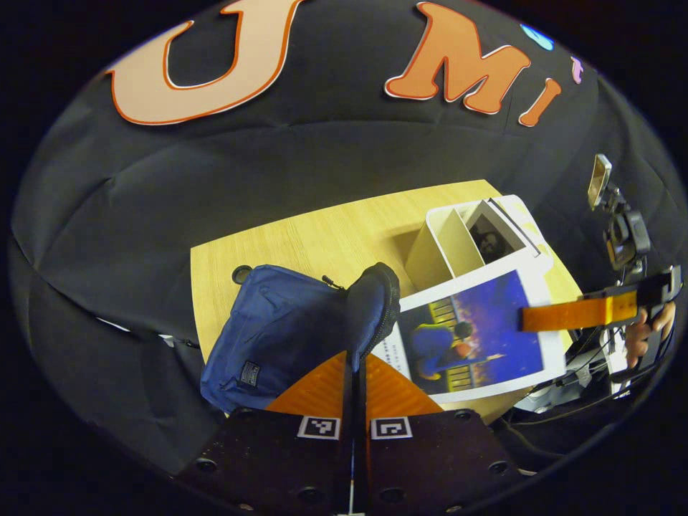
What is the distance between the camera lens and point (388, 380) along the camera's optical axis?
10.0cm

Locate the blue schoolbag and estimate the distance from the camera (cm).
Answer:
[271, 330], 37.6 cm

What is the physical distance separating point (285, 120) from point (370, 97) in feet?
0.54

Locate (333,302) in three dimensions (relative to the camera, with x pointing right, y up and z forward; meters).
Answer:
(-0.019, -0.094, 0.417)

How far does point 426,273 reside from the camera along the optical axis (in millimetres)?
486

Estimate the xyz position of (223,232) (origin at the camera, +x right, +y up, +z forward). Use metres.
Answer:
(-0.339, 0.082, 0.578)

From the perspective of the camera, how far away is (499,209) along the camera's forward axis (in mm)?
375

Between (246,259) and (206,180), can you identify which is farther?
(246,259)

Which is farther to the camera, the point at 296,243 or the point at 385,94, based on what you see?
the point at 296,243

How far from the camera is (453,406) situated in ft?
1.21

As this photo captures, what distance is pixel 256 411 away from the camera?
64 mm

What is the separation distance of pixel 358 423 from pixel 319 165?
52.4 centimetres

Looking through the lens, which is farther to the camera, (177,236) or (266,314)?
(177,236)

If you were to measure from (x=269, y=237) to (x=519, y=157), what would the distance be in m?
1.10

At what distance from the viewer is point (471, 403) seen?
0.37m

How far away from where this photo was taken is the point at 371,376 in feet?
0.34

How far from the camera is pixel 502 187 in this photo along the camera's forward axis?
96.8 cm

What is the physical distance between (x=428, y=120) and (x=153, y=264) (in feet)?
2.68
